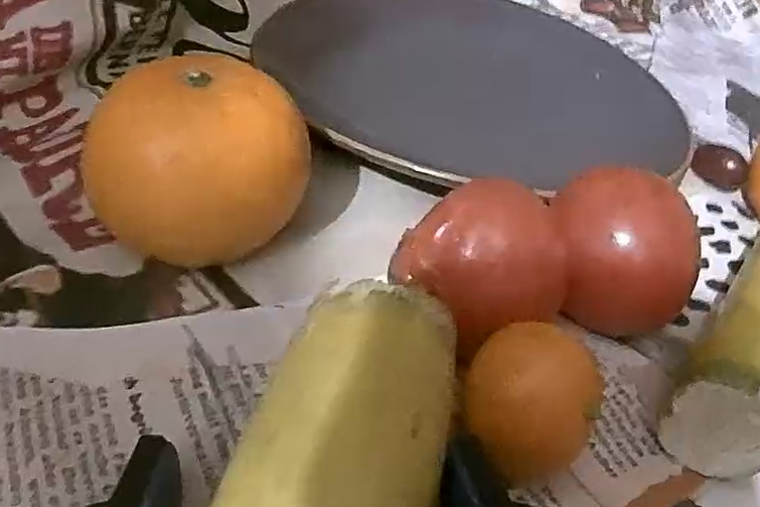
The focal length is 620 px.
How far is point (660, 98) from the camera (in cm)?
25.1
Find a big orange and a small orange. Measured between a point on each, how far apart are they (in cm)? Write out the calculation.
Big orange: at (196, 146), depth ≈ 15.1 cm
Small orange: at (532, 388), depth ≈ 11.6 cm
Gap across the image ≈ 9.2 cm
Depth gap = 15.1 - 11.6 = 3.5 cm
Distance = √(gap across the image² + depth gap²) = √(9.2² + 3.5²) = 9.8 cm
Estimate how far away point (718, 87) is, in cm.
31.5
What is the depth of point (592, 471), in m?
0.13
